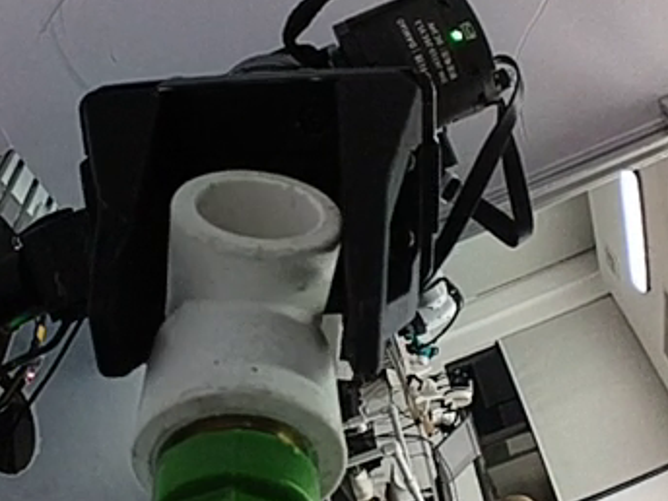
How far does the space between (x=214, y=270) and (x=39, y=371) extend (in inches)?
21.47

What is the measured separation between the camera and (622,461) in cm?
488.1

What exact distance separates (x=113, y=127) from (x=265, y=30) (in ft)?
1.66

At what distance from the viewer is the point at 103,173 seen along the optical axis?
12.8 cm

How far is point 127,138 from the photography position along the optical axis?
13.6cm

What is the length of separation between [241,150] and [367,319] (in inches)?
2.99

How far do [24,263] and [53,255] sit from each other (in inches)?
1.55

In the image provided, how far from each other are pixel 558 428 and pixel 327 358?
18.915 feet

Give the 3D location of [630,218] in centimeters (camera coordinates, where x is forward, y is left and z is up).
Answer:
(445.2, -213.7, 21.9)

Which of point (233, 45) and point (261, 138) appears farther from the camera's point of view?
point (233, 45)

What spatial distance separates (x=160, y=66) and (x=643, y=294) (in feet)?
16.43

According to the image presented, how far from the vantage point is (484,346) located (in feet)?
20.44

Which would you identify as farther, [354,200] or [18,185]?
[18,185]

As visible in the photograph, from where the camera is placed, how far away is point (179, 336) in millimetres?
112

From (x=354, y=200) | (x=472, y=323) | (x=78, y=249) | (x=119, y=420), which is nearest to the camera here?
(x=354, y=200)

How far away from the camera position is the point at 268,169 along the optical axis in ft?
0.57

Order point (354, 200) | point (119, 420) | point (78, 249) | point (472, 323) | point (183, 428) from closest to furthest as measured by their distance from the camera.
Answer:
point (183, 428) < point (354, 200) < point (78, 249) < point (119, 420) < point (472, 323)

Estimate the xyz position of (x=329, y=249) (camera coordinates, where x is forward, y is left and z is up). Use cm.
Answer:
(12.0, 0.1, 0.0)

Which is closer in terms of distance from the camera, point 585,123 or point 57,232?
point 57,232

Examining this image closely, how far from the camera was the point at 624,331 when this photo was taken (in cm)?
566.7

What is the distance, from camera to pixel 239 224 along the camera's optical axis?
13.1 centimetres

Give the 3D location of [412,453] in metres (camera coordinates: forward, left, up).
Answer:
(2.522, -0.323, -0.793)

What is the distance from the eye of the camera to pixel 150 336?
0.431 ft
